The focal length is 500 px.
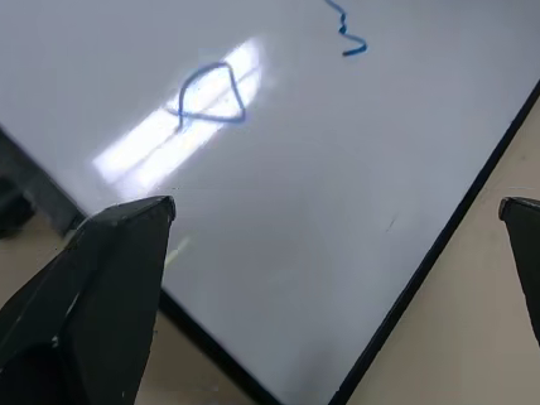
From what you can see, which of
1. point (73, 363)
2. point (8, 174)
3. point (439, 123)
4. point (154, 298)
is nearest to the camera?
point (73, 363)

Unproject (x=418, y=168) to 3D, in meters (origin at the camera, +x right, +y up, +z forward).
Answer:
(0.059, 0.014, 0.195)

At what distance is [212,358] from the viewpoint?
0.147m

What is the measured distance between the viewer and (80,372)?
6.4cm

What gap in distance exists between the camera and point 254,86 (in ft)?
0.583

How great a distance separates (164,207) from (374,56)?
0.132 m

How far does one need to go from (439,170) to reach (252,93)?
0.083 m

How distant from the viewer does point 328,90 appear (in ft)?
0.623

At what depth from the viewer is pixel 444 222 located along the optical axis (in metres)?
0.193

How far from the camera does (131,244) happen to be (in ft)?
0.267

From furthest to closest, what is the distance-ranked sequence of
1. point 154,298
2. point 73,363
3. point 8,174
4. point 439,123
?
point 439,123
point 8,174
point 154,298
point 73,363

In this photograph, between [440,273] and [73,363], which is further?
[440,273]

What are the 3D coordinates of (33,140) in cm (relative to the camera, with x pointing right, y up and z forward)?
(-6.7, 1.8, 14.4)

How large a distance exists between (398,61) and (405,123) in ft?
0.095

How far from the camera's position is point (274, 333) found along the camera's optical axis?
154mm

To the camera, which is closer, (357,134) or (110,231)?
(110,231)

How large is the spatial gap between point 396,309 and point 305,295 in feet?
0.115

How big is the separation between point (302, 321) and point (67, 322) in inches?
4.12

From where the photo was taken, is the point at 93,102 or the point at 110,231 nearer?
the point at 110,231

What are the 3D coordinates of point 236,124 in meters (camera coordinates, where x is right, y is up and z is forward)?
(-0.011, 0.027, 0.171)

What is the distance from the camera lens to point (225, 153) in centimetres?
16.6

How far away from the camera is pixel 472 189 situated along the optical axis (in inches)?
8.02

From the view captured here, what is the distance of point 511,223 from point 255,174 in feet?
0.292
